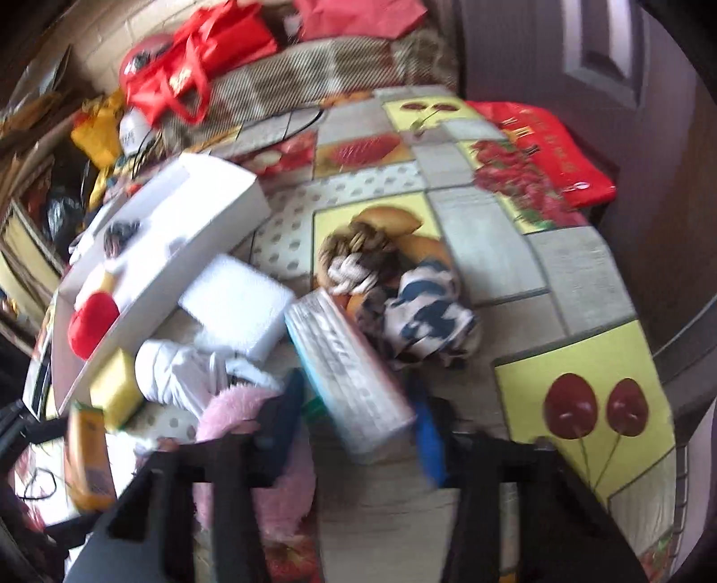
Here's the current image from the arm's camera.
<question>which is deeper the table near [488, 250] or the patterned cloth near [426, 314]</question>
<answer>I'd go with the table.</answer>
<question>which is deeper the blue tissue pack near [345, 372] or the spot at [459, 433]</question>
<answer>I'd go with the blue tissue pack near [345, 372].</answer>
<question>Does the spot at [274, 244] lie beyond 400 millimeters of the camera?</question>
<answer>no</answer>
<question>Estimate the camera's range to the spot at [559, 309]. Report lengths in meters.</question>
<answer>The camera is 0.138 meters from the spot at [559, 309].</answer>
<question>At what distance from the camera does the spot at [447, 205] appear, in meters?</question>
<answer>Around 0.202 meters.</answer>
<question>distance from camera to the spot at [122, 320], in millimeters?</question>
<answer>Looks like 155 millimeters.</answer>
